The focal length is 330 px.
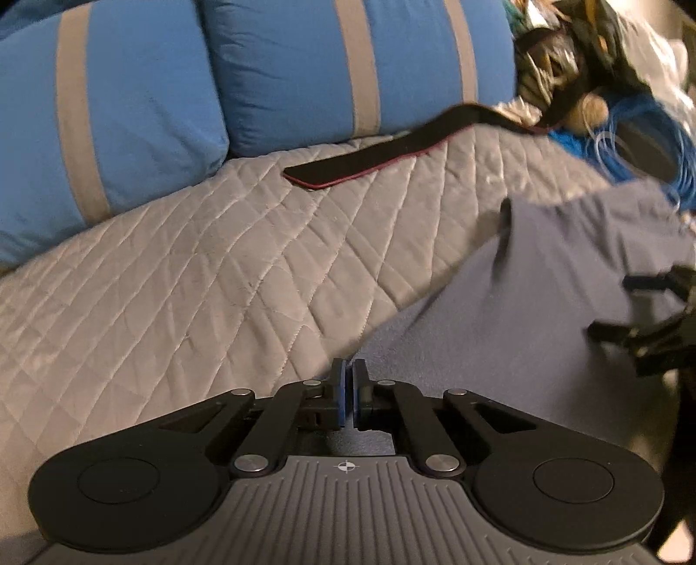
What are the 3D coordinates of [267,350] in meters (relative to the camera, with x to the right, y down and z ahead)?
(-0.051, 0.039, 0.204)

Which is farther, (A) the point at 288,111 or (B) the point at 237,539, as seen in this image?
(A) the point at 288,111

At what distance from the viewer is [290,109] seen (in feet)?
1.21

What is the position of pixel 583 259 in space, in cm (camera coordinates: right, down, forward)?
(23.1, -3.1, 25.1)

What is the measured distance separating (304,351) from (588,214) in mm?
337

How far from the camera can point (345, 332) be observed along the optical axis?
217mm

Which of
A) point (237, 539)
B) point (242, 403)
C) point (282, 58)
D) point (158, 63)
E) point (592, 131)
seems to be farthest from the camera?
point (592, 131)

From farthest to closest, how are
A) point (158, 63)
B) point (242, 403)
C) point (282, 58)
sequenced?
point (282, 58), point (158, 63), point (242, 403)

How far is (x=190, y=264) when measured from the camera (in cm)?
26.2

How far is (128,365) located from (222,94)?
0.34 meters

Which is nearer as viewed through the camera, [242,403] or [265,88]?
[242,403]

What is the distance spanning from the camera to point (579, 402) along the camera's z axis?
0.540 ft

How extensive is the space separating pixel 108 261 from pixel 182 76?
227 mm

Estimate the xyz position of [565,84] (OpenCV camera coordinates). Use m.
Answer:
(0.452, -0.425, 0.446)

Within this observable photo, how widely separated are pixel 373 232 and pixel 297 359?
142mm

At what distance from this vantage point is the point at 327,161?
377 mm

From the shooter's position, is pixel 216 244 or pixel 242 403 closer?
pixel 242 403

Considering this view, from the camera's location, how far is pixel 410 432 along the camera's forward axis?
73mm

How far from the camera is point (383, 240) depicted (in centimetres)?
28.2

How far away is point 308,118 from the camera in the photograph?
385mm

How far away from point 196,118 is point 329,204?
0.20 metres

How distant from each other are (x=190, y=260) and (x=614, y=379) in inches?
14.16

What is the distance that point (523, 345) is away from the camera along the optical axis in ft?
0.64
